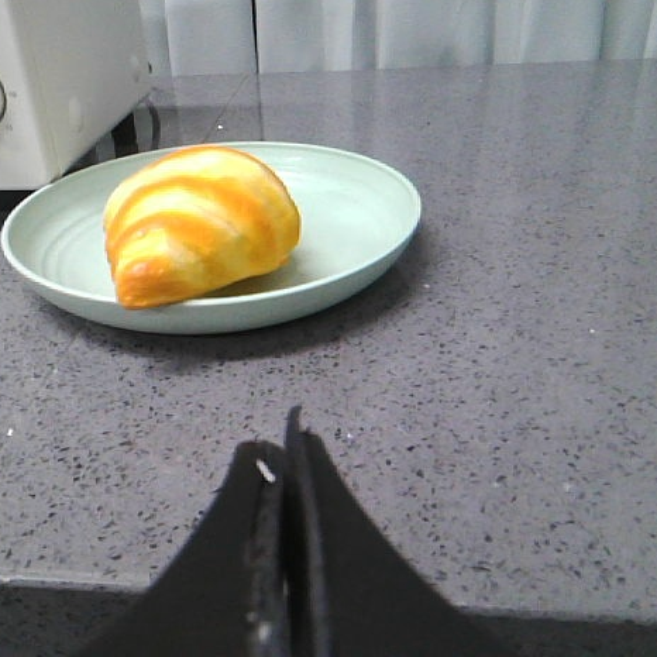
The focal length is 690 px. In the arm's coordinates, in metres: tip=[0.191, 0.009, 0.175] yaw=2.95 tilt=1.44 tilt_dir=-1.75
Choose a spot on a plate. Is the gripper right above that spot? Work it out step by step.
Plate: at (357, 205)
Where the gripper would land: below the picture
Gap right in the picture ≈ 0.040 m
Gap up in the picture ≈ 0.262 m
Picture right, in the arm's axes = (cos(yaw), sin(yaw)) = (cos(2.95), sin(2.95)) = (-0.982, 0.190)
Picture up, in the arm's axes = (-sin(yaw), cos(yaw)) = (-0.190, -0.982)
Move = gap right × picture right + gap up × picture up = 0.040 × (-0.982, 0.190) + 0.262 × (-0.190, -0.982) = (-0.089, -0.250) m
Goal = tip + move = (0.191, 0.009) + (-0.089, -0.250) = (0.102, -0.241) m
Length of the move = √((-0.089)² + (-0.250)²) = 0.265 m
Lined up (within 0.02 m)? 0.265 ≥ 0.02, so no
